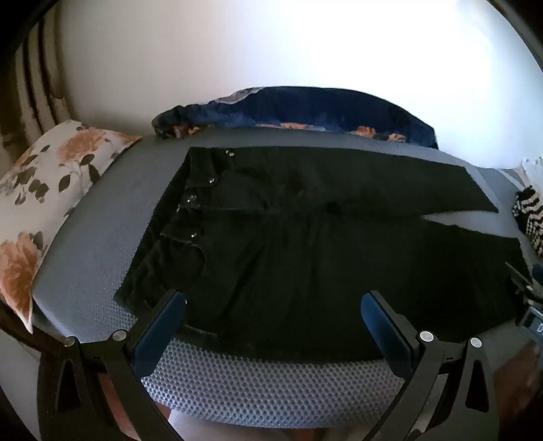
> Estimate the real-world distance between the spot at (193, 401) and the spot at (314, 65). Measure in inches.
around 27.4 in
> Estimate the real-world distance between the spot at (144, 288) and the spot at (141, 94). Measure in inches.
around 26.2 in
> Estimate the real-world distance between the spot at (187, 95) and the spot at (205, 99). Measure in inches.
around 2.6 in
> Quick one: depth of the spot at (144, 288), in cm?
around 22.7 cm
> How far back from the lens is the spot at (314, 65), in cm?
around 42.2 cm
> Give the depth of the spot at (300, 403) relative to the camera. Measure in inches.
around 6.1 in
